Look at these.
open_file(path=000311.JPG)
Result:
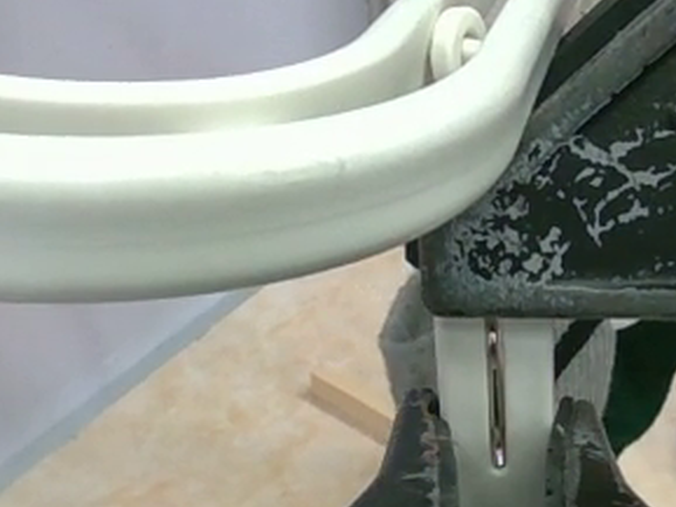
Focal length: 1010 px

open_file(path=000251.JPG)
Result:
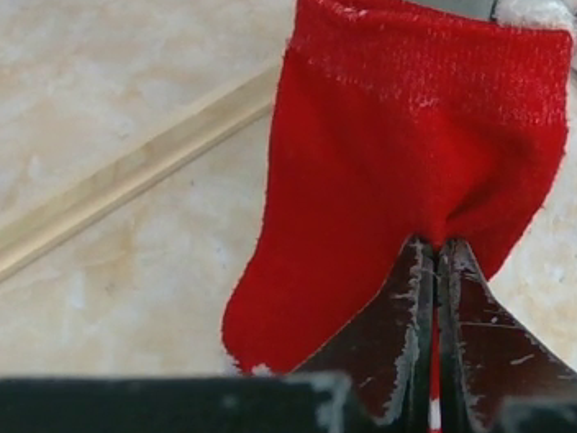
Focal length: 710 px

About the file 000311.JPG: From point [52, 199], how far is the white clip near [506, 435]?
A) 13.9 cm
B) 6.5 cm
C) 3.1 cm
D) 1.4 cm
B

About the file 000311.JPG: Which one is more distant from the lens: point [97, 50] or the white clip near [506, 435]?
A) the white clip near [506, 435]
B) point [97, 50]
B

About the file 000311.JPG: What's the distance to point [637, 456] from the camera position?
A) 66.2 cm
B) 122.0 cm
A

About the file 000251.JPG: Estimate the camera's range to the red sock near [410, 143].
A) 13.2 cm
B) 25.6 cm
A

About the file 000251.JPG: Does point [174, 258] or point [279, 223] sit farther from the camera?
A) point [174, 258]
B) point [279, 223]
A

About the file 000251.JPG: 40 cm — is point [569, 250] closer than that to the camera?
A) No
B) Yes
A

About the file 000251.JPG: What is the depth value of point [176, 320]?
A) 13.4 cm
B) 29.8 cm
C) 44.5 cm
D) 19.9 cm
C

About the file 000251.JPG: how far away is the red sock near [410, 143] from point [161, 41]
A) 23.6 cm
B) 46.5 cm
B

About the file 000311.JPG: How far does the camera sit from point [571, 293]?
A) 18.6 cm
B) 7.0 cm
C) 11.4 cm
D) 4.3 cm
C

